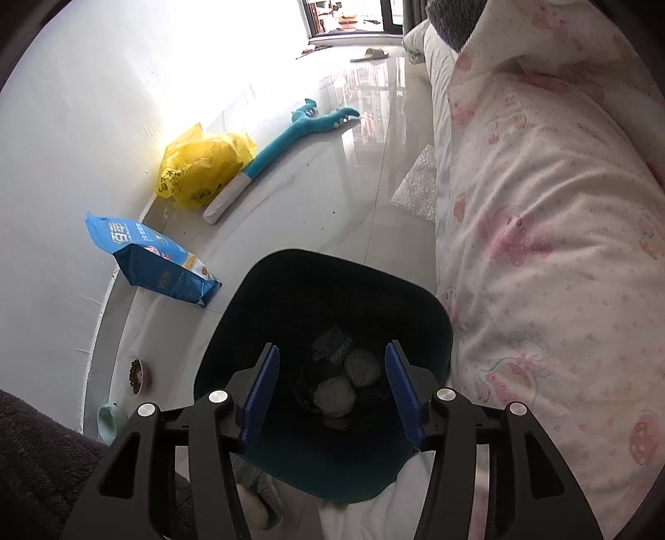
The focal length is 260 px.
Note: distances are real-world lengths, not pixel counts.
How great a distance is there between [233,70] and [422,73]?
93.4 cm

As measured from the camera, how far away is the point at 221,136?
0.653 meters

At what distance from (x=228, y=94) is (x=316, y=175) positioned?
703mm

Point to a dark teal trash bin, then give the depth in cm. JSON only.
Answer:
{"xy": [432, 315], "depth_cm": 21.9}

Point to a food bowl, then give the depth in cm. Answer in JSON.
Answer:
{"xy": [136, 376], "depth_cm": 54.9}

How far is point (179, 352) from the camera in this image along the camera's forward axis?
560 millimetres

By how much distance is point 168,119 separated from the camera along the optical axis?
2.046 feet

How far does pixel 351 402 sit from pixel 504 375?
363 millimetres

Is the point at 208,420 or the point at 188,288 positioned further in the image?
the point at 188,288

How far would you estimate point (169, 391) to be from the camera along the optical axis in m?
0.524

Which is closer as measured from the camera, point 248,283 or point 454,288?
point 454,288

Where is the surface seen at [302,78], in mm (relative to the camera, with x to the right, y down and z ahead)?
(-162, -1097, 1060)

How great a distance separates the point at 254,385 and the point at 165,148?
0.933 metres

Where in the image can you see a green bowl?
[110,421]

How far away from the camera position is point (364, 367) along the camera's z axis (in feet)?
1.439

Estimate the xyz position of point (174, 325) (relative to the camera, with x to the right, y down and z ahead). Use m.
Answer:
(-0.428, 0.122, 0.593)

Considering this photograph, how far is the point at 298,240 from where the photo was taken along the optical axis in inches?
24.39

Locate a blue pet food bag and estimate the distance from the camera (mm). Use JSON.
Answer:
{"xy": [153, 259], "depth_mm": 409}

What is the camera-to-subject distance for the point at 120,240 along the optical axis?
361mm

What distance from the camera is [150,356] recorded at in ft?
1.875

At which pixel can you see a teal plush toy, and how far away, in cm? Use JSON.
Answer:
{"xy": [290, 133], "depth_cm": 75.5}

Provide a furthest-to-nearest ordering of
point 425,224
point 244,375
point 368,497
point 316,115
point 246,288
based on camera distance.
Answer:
point 316,115 → point 425,224 → point 246,288 → point 368,497 → point 244,375
